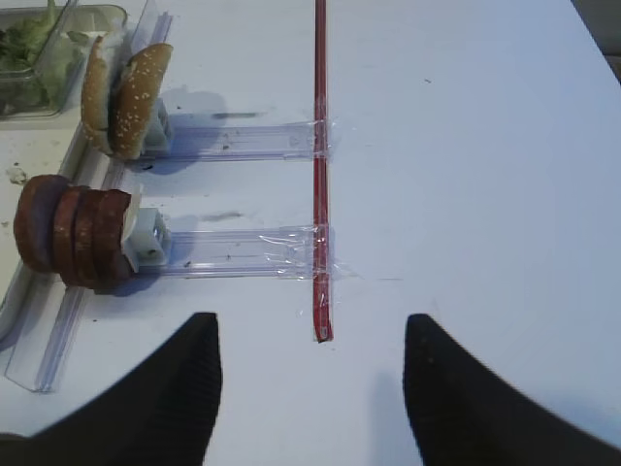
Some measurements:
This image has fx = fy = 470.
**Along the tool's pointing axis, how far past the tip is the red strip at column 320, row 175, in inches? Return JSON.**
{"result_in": 10.1}

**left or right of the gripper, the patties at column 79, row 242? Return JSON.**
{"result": "left"}

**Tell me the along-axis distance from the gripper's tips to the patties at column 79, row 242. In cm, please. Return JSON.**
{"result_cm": 14.9}

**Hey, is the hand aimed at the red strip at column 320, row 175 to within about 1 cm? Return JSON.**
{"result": false}

